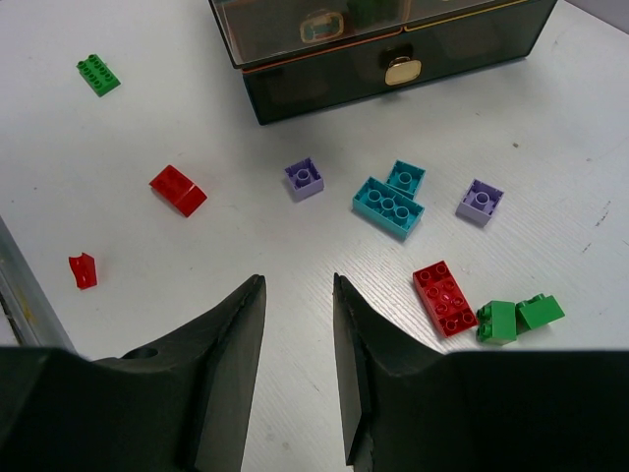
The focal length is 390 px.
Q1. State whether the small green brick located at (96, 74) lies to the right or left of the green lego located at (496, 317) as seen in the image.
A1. left

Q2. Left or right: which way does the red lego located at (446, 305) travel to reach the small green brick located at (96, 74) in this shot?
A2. left

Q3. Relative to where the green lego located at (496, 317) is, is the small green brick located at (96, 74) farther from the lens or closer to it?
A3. farther

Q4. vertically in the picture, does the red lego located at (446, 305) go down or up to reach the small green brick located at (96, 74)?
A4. up

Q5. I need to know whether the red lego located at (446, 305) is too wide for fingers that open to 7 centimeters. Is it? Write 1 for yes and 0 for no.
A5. 0

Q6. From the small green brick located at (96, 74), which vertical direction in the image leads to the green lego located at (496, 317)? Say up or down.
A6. down

